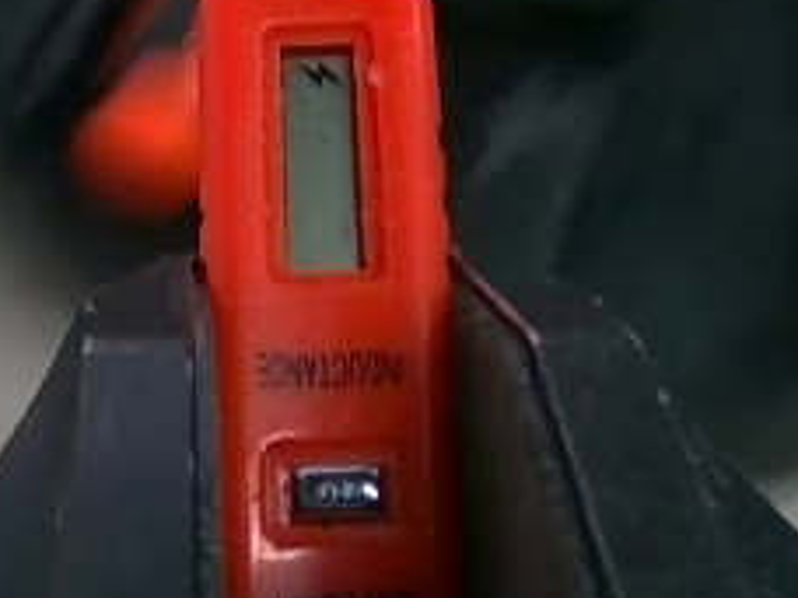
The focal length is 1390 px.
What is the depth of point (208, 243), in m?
0.091
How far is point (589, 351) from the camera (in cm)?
7.8
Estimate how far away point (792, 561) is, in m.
0.065
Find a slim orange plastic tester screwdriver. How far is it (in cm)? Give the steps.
Position in the image: (323, 232)
Endpoints: (205, 126), (436, 116)
Span in the image = sqrt((436 - 205)^2 + (126 - 116)^2) = 231 px
Real span ≈ 1.5 cm
Distance from the camera = focal length * real span / span in the image = 1390 * 1.5 / 231 = 9.0 cm
